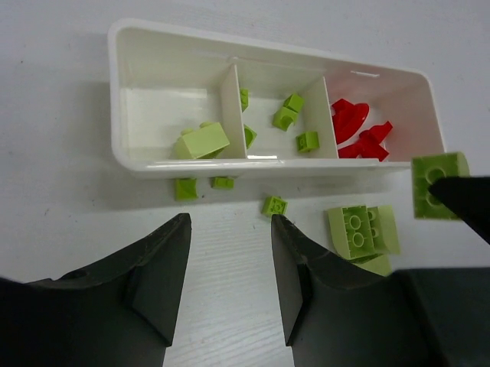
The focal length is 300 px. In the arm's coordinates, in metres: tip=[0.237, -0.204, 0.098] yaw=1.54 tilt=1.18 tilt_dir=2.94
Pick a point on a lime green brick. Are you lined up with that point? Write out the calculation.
Lime green brick: at (186, 191)
Spot straight below the gripper: (192, 237)
Offset right in the image ≈ -0.009 m
Offset up in the image ≈ 0.033 m
Image right, in the arm's axes = (cos(yaw), sin(yaw)) = (cos(1.54), sin(1.54)) = (0.031, 1.000)
Image up, in the arm's axes = (-sin(yaw), cos(yaw)) = (-1.000, 0.031)
Move = offset right × image right + offset up × image up = -0.009 × (0.031, 1.000) + 0.033 × (-1.000, 0.031) = (-0.033, -0.008) m
Target = tip + move = (0.237, -0.204) + (-0.033, -0.008) = (0.204, -0.212) m
Distance to move = √((-0.033)² + (-0.008)²) = 0.034 m
Lined up (within 0.02 m)? 0.034 ≥ 0.02, so no
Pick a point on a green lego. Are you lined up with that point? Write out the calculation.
Green lego: at (307, 141)
Spot straight below the gripper: (192, 237)
Offset right in the image ≈ 0.096 m
Offset up in the image ≈ 0.087 m
Image right, in the arm's axes = (cos(yaw), sin(yaw)) = (cos(1.54), sin(1.54)) = (0.031, 1.000)
Image up, in the arm's axes = (-sin(yaw), cos(yaw)) = (-1.000, 0.031)
Move = offset right × image right + offset up × image up = 0.096 × (0.031, 1.000) + 0.087 × (-1.000, 0.031) = (-0.084, 0.099) m
Target = tip + move = (0.237, -0.204) + (-0.084, 0.099) = (0.153, -0.105) m
Distance to move = √((-0.084)² + 0.099²) = 0.130 m
Lined up (within 0.02 m)? 0.130 ≥ 0.02, so no
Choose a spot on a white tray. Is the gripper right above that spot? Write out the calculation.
White tray: at (178, 76)
Spot straight below the gripper: (192, 237)
Offset right in the image ≈ -0.023 m
Offset up in the image ≈ 0.122 m
Image right, in the arm's axes = (cos(yaw), sin(yaw)) = (cos(1.54), sin(1.54)) = (0.031, 1.000)
Image up, in the arm's axes = (-sin(yaw), cos(yaw)) = (-1.000, 0.031)
Move = offset right × image right + offset up × image up = -0.023 × (0.031, 1.000) + 0.122 × (-1.000, 0.031) = (-0.123, -0.019) m
Target = tip + move = (0.237, -0.204) + (-0.123, -0.019) = (0.114, -0.223) m
Distance to move = √((-0.123)² + (-0.019)²) = 0.124 m
Lined up (within 0.02 m)? 0.124 ≥ 0.02, so no
